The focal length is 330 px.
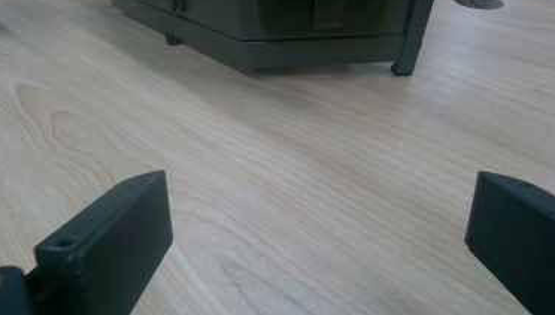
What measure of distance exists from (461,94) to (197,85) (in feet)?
0.627

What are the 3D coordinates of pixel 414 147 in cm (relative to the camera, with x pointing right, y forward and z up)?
(8.0, 18.6, 0.6)

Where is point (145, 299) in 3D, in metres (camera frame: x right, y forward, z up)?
(-0.052, 0.128, -0.056)

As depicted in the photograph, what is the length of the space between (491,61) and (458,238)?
0.186 m

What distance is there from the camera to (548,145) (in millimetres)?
181

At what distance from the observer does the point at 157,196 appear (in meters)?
0.085

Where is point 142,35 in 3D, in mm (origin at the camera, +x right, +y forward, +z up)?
(-131, 321, 119)

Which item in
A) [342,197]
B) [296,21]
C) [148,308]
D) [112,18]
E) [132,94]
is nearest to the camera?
[148,308]

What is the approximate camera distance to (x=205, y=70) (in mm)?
263

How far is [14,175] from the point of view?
18.3 centimetres

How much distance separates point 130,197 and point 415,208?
0.128 metres

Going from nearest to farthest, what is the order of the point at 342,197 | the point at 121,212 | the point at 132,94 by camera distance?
1. the point at 121,212
2. the point at 342,197
3. the point at 132,94

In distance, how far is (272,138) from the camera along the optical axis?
0.649ft

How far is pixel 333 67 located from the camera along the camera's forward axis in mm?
257

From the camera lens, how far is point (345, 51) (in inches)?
8.97

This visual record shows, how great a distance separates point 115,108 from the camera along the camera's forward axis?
229 millimetres

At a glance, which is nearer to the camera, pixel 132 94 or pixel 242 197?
pixel 242 197

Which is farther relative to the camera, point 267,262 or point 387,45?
point 387,45

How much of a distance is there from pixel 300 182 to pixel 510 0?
1.203 feet

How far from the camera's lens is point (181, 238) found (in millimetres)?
148

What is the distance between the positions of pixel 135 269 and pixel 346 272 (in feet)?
0.284

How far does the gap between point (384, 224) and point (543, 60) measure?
0.742 ft

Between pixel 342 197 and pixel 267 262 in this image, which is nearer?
pixel 267 262
